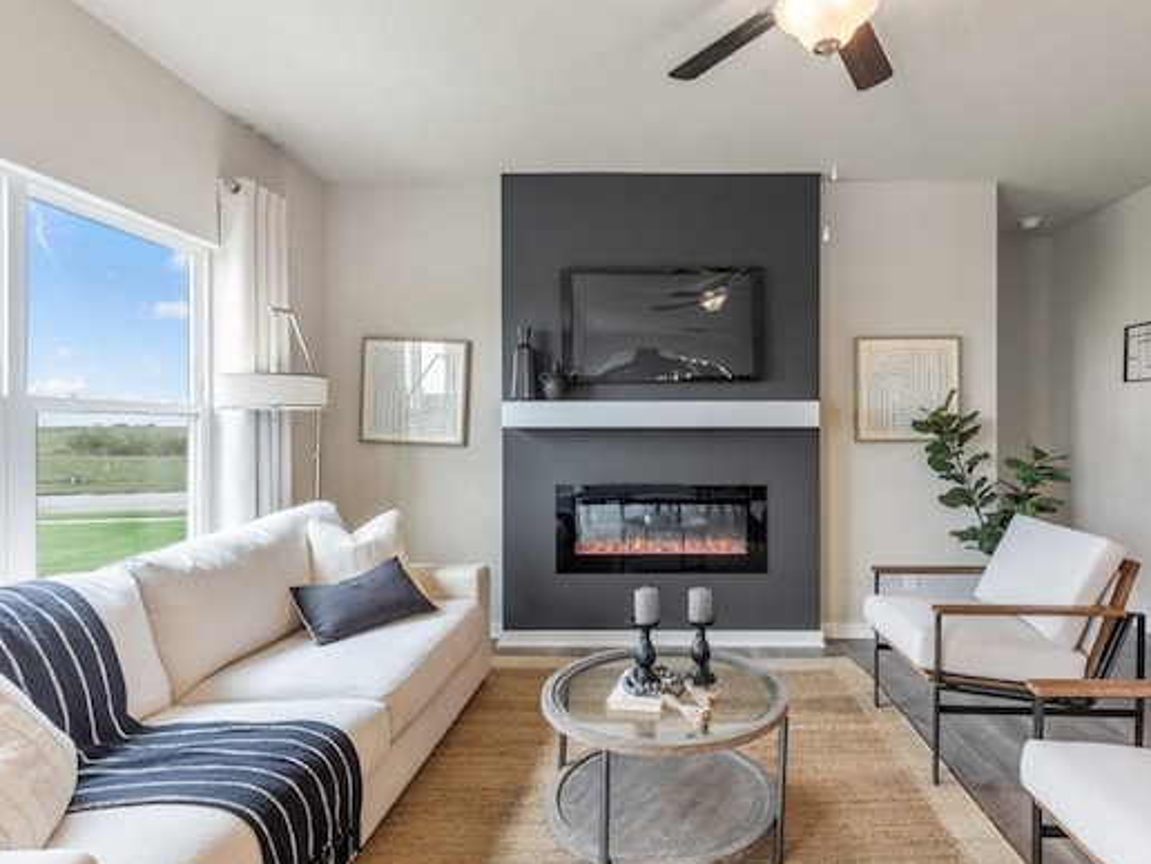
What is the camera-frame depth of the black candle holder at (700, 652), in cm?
208.2
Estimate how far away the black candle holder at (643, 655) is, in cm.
202.9
